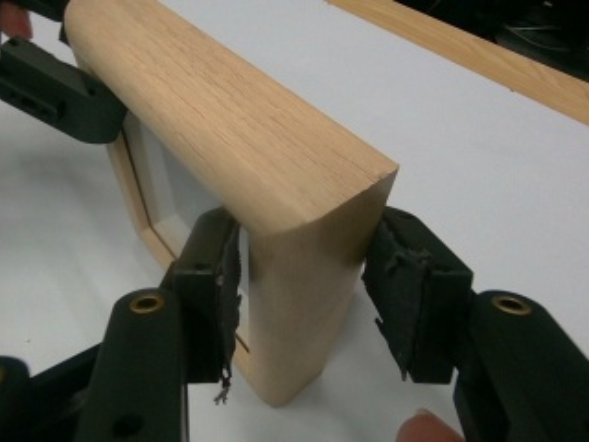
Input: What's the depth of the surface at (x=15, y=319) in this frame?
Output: around 18.1 cm
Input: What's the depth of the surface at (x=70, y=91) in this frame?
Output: around 12.3 cm
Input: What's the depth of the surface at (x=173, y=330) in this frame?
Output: around 6.1 cm
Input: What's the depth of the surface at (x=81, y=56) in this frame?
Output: around 12.1 cm
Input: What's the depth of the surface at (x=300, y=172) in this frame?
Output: around 7.6 cm
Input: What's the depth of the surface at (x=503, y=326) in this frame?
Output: around 6.5 cm
